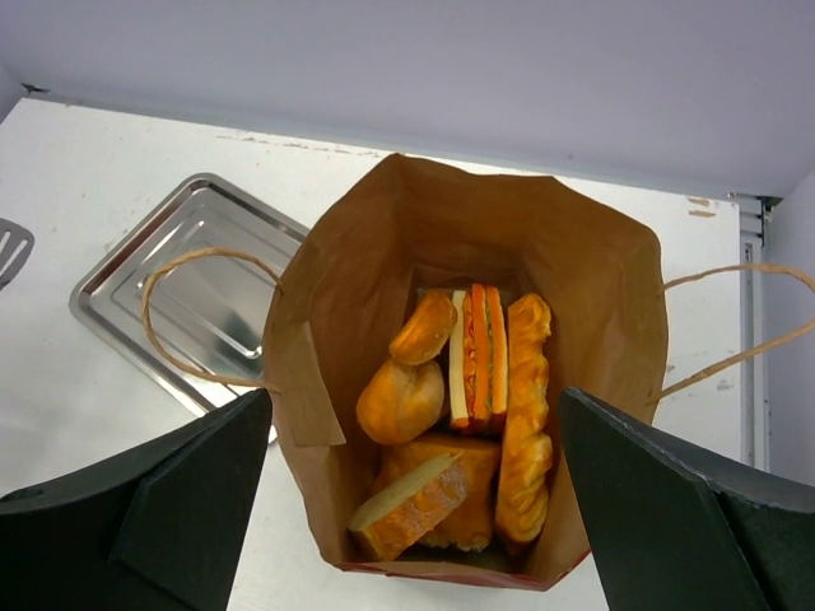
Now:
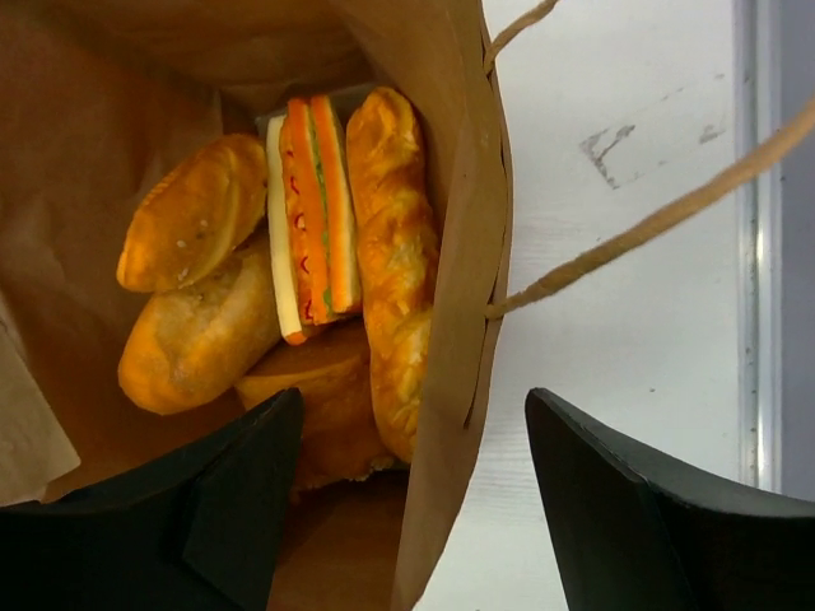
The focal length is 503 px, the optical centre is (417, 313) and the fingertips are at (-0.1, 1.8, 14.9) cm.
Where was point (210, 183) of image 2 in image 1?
[447, 311]
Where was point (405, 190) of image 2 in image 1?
[542, 355]
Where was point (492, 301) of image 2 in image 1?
[650, 393]
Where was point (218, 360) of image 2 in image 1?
[419, 416]
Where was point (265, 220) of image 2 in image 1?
[446, 347]
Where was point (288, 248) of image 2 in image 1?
[462, 367]
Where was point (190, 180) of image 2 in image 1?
[440, 305]
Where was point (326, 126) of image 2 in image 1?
[496, 304]
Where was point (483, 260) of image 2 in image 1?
[640, 379]
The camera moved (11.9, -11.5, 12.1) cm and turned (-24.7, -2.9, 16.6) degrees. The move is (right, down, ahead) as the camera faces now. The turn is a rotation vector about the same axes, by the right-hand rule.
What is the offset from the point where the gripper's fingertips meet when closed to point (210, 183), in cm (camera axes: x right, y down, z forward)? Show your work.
Match in image 1: (447, 311)
Lens distortion: small
Without the rotation = (447, 311) rotated by (24.7, 2.9, -16.6) degrees = (441, 68)
Parallax in x = 441 − 210 = 231 px
Pixels from centre = 441 − 417 = 24 px
Depth = (focal length × move right − pixels from centre × move ahead) ÷ parallax = (503 × 11.9 − 24 × 12.1) ÷ 231 = (5985.7 − 290.4) ÷ 231 = 5695.3 ÷ 231 = 24.7 cm
Right of the camera = (x − centre x) × depth ÷ focal length = (210 − 417) × 24.7 ÷ 503 = -10.2 cm
Down from the camera = (y − centre y) × depth ÷ focal length = (183 − 313) × 24.7 ÷ 503 = -6.4 cm
Offset = (right, down, depth) − fingertips = (-10.2, -6.4, 24.7) − (-0.1, 1.8, 14.9) = (-10.1, -8.2, 9.8) cm
Between the fingers? no
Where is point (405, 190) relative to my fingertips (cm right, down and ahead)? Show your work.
Match in image 1: (542, 355)
Lens distortion: small
Without the rotation = (542, 355) rotated by (24.7, 2.9, -16.6) degrees = (554, 86)
Parallax in x = 554 − 405 = 149 px
Pixels from centre = 554 − 417 = 137 px
Depth = (focal length × move right − pixels from centre × move ahead) ÷ parallax = (503 × 11.9 − 137 × 12.1) ÷ 149 = (5985.7 − 1657.7) ÷ 149 = 4328 ÷ 149 = 29.0 cm
Right of the camera = (x − centre x) × depth ÷ focal length = (405 − 417) × 29.0 ÷ 503 = -0.7 cm
Down from the camera = (y − centre y) × depth ÷ focal length = (190 − 313) × 29.0 ÷ 503 = -7.1 cm
Offset = (right, down, depth) − fingertips = (-0.7, -7.1, 29.0) − (-0.1, 1.8, 14.9) = (-0.6, -8.9, 14.1) cm
Between the fingers? no
